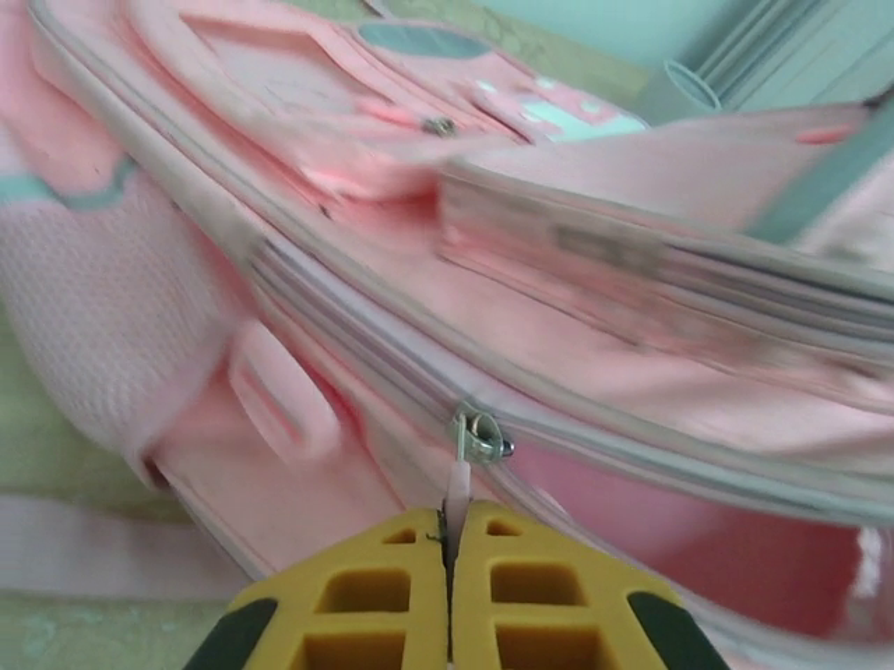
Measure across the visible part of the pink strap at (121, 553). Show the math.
Real size ≈ 2.3 cm
Opposite edges: (116, 596), (126, 520)
Size in the image = √((126 − 116)² + (596 − 520)²) = 77 px
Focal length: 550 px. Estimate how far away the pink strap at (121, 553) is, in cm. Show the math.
Distance = focal length × real size / size in the image = 550 × 2.3 / 77 = 16.4 cm
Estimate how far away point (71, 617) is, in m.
0.162
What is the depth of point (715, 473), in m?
0.101
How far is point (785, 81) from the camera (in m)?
0.721
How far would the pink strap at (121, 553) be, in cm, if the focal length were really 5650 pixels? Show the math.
Distance = focal length × real size / size in the image = 5650 × 2.3 / 77 = 168.8 cm
